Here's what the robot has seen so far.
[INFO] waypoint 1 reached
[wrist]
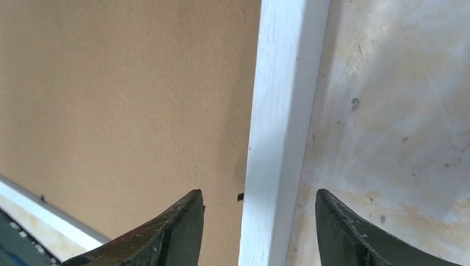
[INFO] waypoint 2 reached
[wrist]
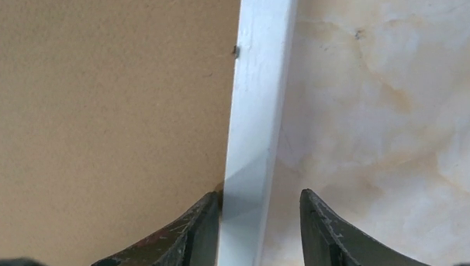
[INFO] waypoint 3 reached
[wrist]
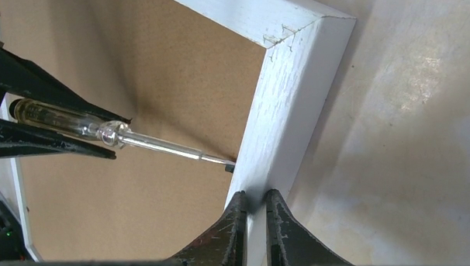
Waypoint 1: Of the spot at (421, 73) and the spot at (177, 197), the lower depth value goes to the spot at (421, 73).
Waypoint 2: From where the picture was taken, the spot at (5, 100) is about 16.7 cm away.
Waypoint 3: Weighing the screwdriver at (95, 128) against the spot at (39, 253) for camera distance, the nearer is the screwdriver at (95, 128).
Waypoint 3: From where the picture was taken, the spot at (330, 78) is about 12.9 cm away.
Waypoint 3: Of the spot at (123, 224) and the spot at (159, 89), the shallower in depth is the spot at (159, 89).
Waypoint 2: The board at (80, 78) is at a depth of 15.0 cm.
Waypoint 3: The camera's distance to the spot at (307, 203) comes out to 15.7 cm.
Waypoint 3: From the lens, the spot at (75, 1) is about 26.4 cm away.
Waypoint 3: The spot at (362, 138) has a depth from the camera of 13.0 cm.
